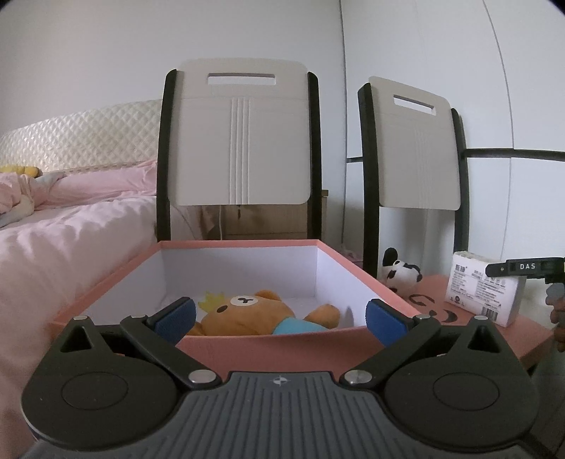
the panda near (401, 272) depth value - 40.4 centimeters
measured distance the panda near (401, 272) to the pink box near (117, 279) - 42.0 centimeters
further back: the spot at pixel (315, 307) or the pack near (484, 295) - the spot at pixel (315, 307)
the brown teddy bear near (247, 313) camera range - 28.6 centimeters
